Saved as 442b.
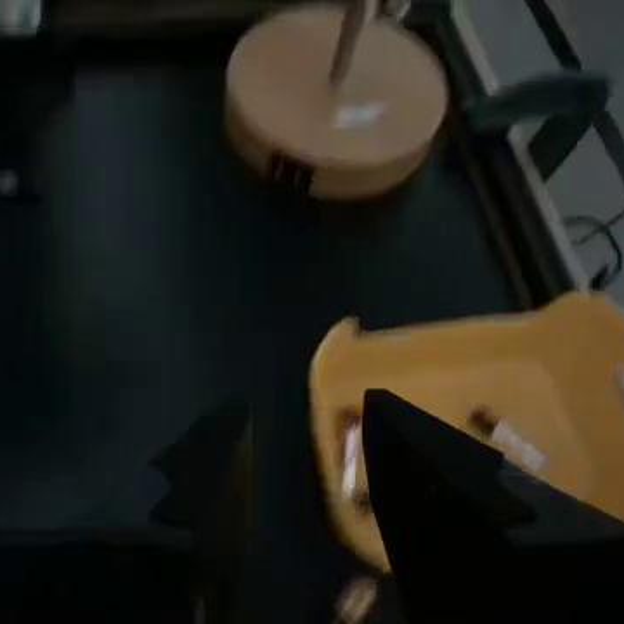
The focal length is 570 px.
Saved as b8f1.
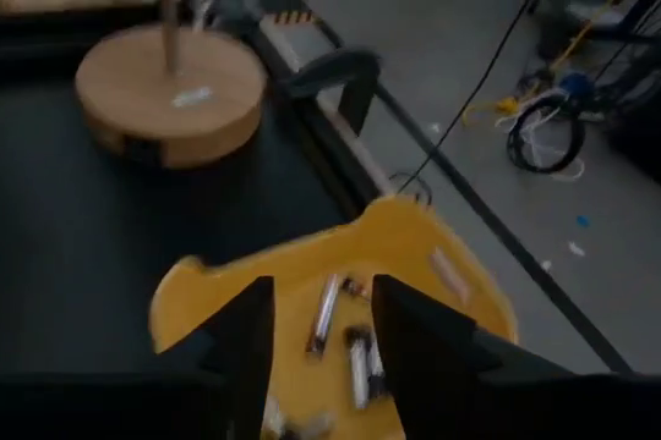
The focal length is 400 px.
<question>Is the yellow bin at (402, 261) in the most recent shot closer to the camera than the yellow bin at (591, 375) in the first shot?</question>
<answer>Yes.</answer>
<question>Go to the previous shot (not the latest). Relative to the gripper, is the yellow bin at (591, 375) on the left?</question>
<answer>No.</answer>
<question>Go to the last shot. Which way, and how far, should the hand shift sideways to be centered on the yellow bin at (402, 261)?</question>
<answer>Right by 6.0 centimeters.</answer>
